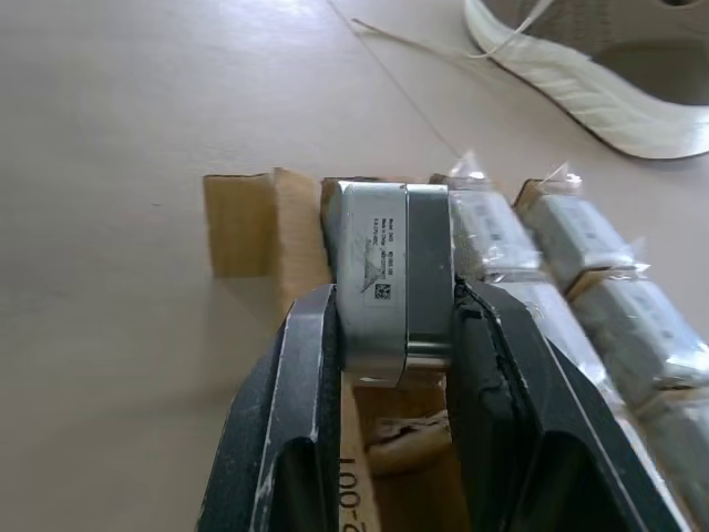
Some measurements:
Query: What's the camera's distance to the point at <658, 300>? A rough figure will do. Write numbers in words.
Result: fourteen centimetres
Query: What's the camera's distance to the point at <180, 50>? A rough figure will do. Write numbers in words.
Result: twenty-nine centimetres
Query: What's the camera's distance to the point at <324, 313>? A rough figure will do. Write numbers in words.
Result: eight centimetres
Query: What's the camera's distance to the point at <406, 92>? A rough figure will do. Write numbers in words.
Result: thirty centimetres
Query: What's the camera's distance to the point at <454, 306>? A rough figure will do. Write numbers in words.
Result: nine centimetres
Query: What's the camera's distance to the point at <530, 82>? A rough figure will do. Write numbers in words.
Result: thirty-two centimetres
